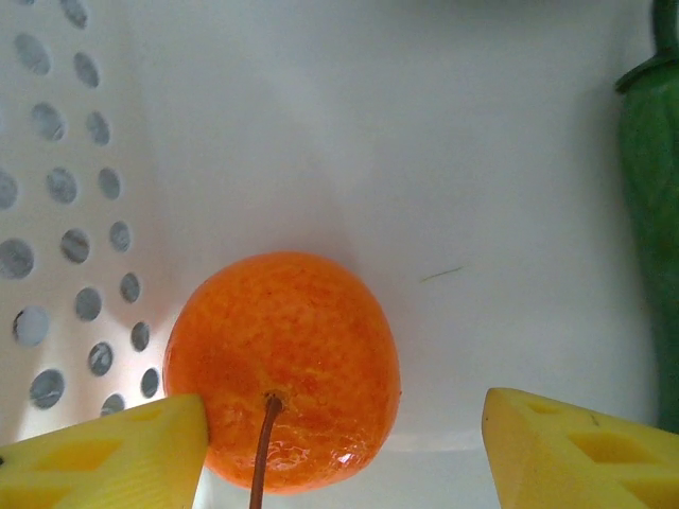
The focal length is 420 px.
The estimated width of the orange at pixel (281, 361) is 49mm.
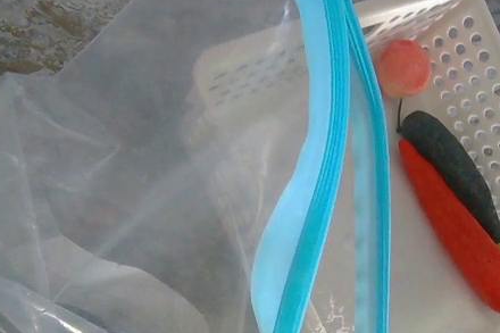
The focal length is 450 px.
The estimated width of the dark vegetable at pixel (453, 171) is 29mm.
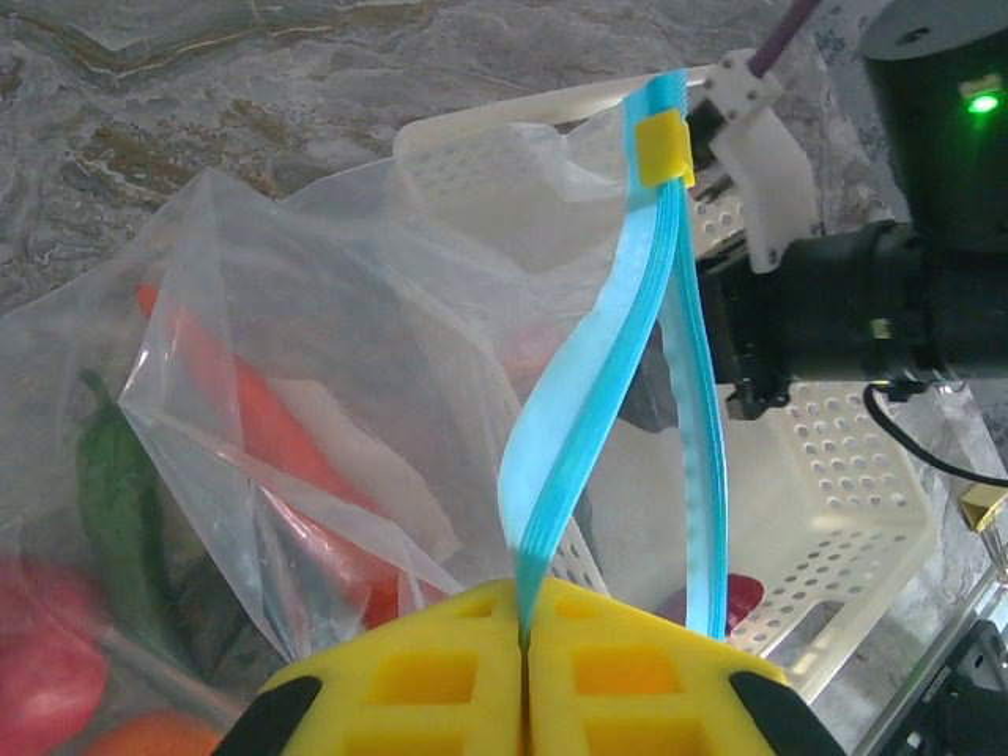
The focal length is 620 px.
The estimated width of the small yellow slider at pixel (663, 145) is 11mm.
